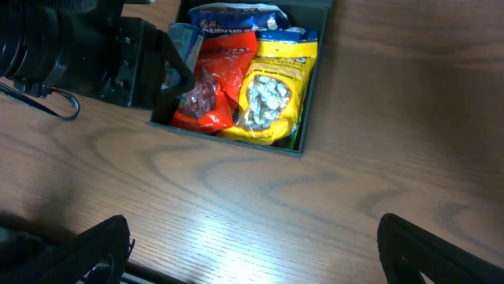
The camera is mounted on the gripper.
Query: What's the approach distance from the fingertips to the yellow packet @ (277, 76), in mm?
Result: Approximately 253 millimeters.
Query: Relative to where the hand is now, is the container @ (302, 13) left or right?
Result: Right, that's it.
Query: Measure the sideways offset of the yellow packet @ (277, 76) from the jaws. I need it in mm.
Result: 33 millimeters to the right, roughly.
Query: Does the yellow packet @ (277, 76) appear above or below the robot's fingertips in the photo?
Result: In the photo, the yellow packet @ (277, 76) is above the robot's fingertips.
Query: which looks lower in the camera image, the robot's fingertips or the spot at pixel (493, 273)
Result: The spot at pixel (493, 273) is lower in the camera image.
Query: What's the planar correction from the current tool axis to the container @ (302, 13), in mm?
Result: You'd move 64 millimeters to the right and 84 millimeters up.
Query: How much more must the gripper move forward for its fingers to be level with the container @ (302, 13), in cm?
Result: The container @ (302, 13): 29 centimeters.
